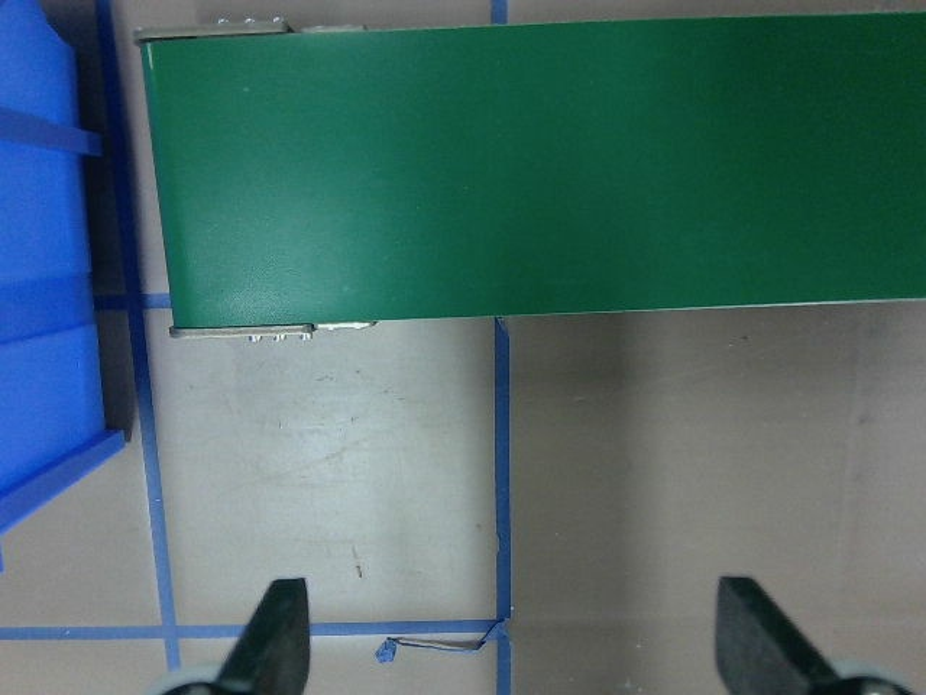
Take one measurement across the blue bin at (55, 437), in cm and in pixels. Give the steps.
Actual size ~ 25.9 cm
Edges: (62, 42), (62, 491)
Size in the image = 491 - 42 = 449 px
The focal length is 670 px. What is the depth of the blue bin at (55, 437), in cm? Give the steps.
Depth = focal length * actual size / size in the image = 670 * 25.9 / 449 = 38.6 cm
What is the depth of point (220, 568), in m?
0.475
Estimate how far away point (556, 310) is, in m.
0.369
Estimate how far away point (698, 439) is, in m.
0.459
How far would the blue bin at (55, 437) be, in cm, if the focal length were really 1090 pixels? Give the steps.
Depth = focal length * actual size / size in the image = 1090 * 25.9 / 449 = 62.9 cm
